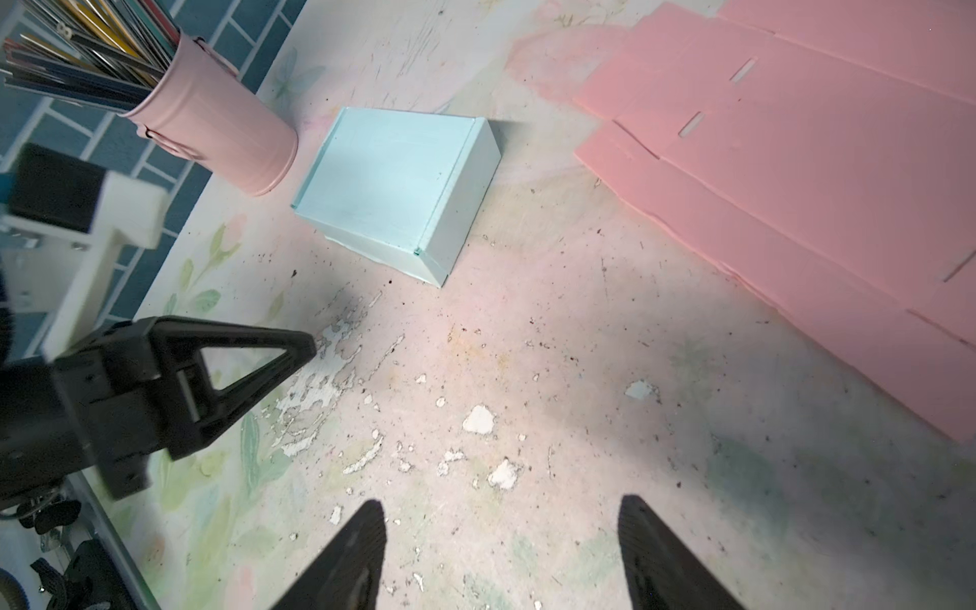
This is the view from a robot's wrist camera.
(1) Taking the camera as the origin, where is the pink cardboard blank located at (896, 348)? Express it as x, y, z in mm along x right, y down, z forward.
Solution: (189, 12, 163)
